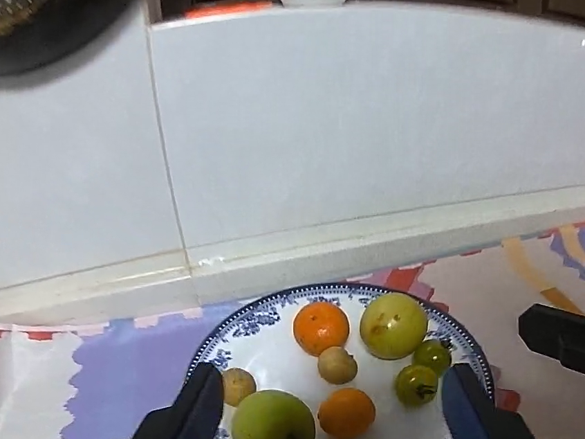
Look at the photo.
Left/right direction to push the green apple near column 274, row 430 to the yellow-green apple near column 393, row 326: right.
From the yellow-green apple near column 393, row 326, the spot where the small orange near column 346, row 413 is lies, in the camera's frame, 0.034 m left, 0.047 m down and 0.044 m back.
Looking at the image, the yellow-green apple near column 393, row 326 is positioned relative to the green apple near column 274, row 430 in this vertical direction: up.
